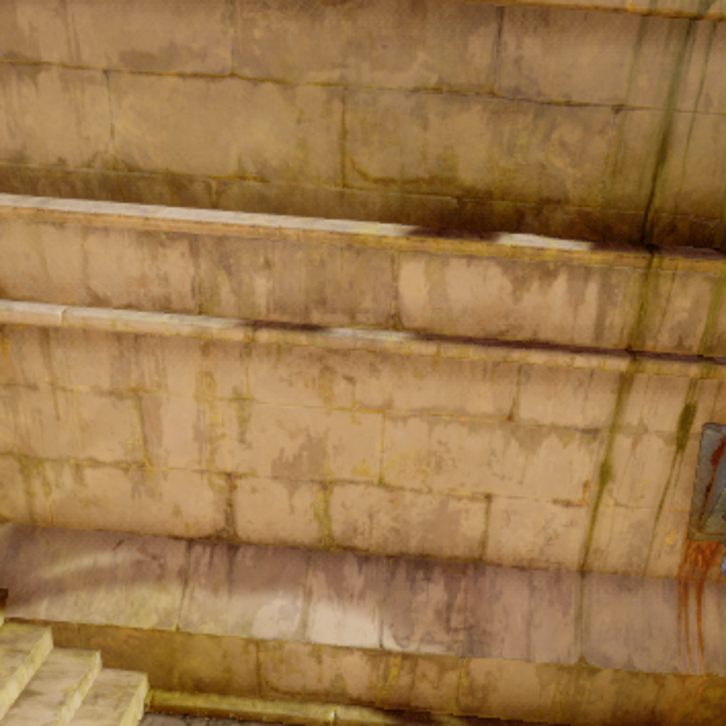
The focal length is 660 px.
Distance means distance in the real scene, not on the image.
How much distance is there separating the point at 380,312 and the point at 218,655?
9.72ft

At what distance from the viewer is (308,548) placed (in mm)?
5173

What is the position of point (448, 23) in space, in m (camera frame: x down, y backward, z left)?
(-2.01, -3.93, -0.52)

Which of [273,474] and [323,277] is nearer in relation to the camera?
[323,277]

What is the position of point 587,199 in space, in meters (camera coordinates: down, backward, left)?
(-1.05, -4.19, -1.46)

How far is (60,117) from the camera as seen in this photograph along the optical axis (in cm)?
440

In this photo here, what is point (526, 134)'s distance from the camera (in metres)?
4.09

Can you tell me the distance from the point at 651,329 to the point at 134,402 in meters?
3.65

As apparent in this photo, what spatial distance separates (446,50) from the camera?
13.1 feet

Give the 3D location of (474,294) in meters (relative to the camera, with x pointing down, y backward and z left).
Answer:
(-0.45, -4.30, -0.75)

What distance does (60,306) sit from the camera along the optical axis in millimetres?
4610

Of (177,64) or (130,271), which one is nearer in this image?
(177,64)

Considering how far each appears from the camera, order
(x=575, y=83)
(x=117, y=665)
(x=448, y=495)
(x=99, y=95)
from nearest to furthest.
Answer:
(x=575, y=83) < (x=99, y=95) < (x=448, y=495) < (x=117, y=665)

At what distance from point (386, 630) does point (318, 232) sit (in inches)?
118

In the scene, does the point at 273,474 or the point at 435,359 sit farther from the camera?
the point at 273,474

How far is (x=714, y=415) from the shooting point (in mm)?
4402

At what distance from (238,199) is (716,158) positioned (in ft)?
10.1

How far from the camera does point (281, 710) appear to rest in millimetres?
5136

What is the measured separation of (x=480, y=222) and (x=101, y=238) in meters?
2.49

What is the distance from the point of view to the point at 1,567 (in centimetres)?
530

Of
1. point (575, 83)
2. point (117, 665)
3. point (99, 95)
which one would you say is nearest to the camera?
point (575, 83)

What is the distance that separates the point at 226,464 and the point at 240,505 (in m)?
0.36

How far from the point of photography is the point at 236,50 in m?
4.13
